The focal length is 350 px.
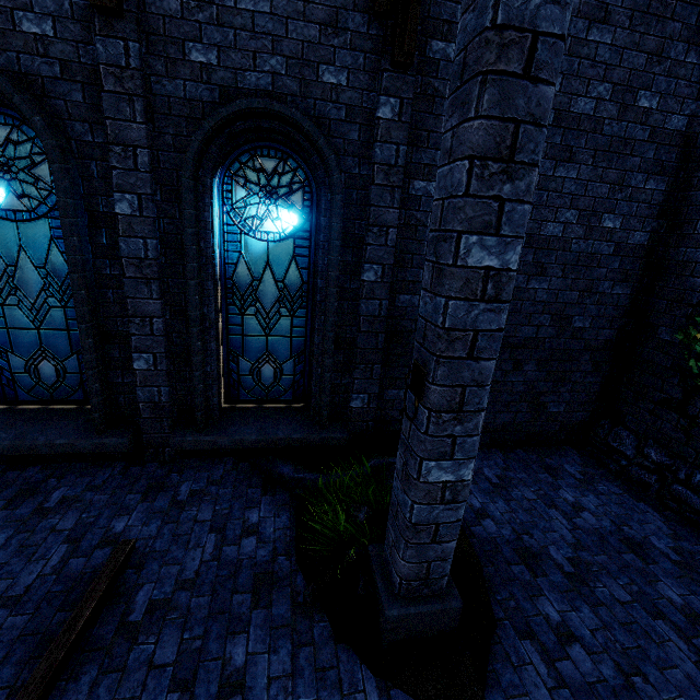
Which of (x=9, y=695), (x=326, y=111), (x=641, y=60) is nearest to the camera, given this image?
(x=9, y=695)

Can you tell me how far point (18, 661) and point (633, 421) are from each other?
26.5ft

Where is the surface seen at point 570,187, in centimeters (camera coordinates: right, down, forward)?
(312, -230, 496)

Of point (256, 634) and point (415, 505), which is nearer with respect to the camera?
point (415, 505)

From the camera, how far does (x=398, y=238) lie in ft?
15.7

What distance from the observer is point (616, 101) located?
4.69 metres

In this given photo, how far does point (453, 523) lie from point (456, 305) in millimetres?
1775

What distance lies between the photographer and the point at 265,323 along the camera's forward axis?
5227 mm

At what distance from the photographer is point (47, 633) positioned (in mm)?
2963

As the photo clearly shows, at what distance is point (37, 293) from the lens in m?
4.59

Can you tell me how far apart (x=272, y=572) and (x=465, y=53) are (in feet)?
15.0

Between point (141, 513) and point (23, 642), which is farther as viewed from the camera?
point (141, 513)

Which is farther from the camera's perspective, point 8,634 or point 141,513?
point 141,513

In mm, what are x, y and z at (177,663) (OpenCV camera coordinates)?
(-1399, 2544, 2842)

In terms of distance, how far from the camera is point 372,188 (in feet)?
14.6

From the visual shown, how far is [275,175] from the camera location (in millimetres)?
4625

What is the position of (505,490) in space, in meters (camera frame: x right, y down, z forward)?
(2.32, 2.09, 5.20)

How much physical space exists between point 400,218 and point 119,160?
3.36 metres

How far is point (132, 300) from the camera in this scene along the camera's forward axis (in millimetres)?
4391

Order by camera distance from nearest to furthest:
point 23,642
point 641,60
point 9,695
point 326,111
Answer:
point 9,695
point 23,642
point 326,111
point 641,60

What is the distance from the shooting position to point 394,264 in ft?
16.0

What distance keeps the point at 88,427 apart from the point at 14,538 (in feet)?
4.57

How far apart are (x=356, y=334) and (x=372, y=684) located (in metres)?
3.70
